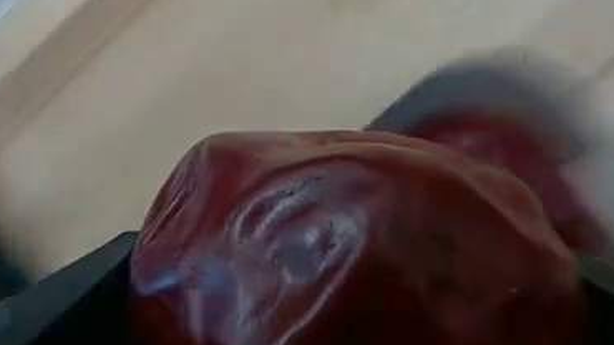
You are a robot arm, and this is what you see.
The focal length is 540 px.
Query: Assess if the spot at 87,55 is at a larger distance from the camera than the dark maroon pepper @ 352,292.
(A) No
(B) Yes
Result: B
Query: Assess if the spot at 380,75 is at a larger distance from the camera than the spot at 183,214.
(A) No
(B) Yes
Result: B
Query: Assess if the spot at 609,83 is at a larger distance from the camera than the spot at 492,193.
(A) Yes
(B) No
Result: A
